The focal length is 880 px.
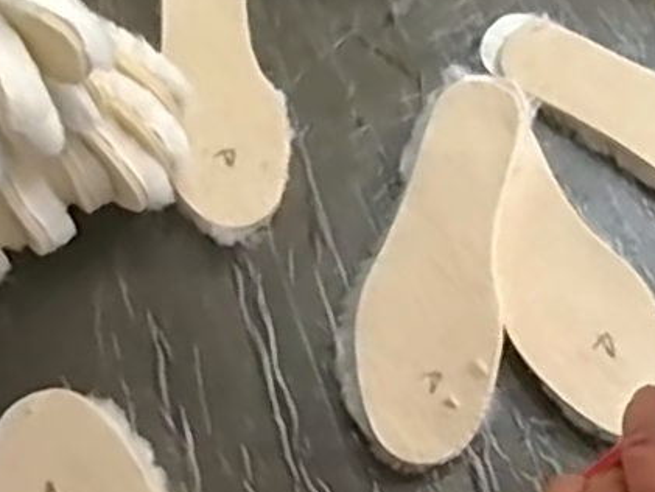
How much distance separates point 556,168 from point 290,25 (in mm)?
233

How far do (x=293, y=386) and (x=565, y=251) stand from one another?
19.6 cm

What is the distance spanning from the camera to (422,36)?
0.672 meters

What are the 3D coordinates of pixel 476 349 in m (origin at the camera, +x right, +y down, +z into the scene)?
(0.092, 0.063, 0.542)

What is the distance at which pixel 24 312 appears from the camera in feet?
1.991

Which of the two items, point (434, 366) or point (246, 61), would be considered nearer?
point (434, 366)

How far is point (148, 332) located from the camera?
1.954 feet

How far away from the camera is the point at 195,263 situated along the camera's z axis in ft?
1.997

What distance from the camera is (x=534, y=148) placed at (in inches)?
23.39

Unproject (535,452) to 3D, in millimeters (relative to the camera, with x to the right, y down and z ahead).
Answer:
(128, 125, 542)

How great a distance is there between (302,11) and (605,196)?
27.2 cm

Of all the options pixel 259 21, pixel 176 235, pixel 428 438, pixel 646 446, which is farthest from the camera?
pixel 259 21

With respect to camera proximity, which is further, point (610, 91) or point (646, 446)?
point (610, 91)

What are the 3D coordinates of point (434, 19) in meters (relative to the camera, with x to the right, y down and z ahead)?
(0.084, -0.178, 0.678)

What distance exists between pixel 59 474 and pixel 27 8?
0.251 m

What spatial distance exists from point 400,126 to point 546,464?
0.254m

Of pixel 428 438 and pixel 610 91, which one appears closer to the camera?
pixel 428 438

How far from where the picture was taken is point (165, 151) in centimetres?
56.0

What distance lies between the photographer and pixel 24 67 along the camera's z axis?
0.423 meters

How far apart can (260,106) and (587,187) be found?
0.239 meters

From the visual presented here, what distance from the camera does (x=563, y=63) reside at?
62.9 cm

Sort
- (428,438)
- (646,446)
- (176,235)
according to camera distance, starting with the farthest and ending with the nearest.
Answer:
(176,235) → (428,438) → (646,446)

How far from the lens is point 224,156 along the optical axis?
616 mm
